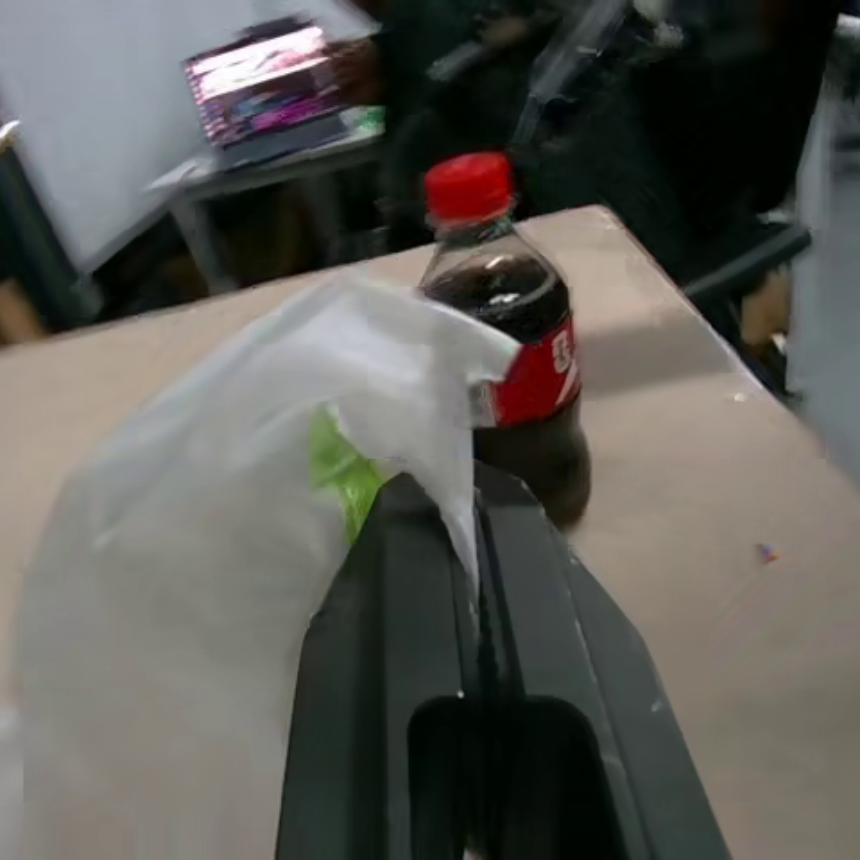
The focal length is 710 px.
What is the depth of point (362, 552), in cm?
7.0
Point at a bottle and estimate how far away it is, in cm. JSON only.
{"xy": [488, 273], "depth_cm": 26.4}
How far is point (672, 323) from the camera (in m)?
0.41
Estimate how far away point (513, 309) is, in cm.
26.3
